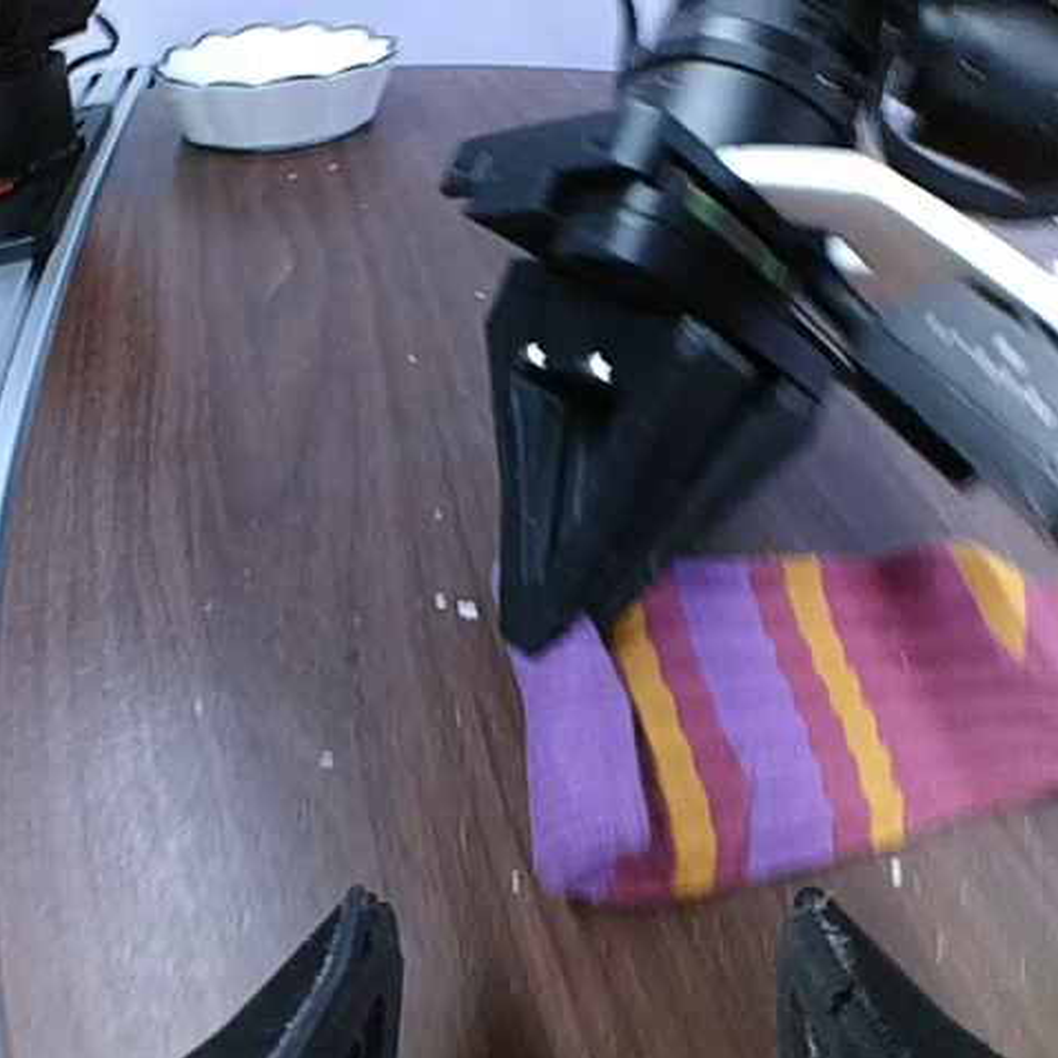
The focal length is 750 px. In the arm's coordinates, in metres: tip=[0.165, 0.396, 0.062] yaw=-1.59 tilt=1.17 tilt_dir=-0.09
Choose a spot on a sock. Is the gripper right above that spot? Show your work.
Sock: at (792, 715)
Where the gripper would land: (543, 984)
Gap right in the image: about 0.060 m
Gap up in the image: about 0.062 m
Image right, in the arm's axes = (cos(yaw), sin(yaw)) = (cos(-1.59), sin(-1.59)) = (-0.019, -1.000)
Image up, in the arm's axes = (-sin(yaw), cos(yaw)) = (1.000, -0.019)
Move = gap right * image right + gap up * image up = 0.060 * (-0.019, -1.000) + 0.062 * (1.000, -0.019) = (0.061, -0.061) m
New position = tip + move = (0.165, 0.396) + (0.061, -0.061) = (0.226, 0.335) m
Distance to move = sqrt(0.061^2 + (-0.061)^2) = 0.086 m
Lined up (within 0.02 m)? 0.086 >= 0.02, so no
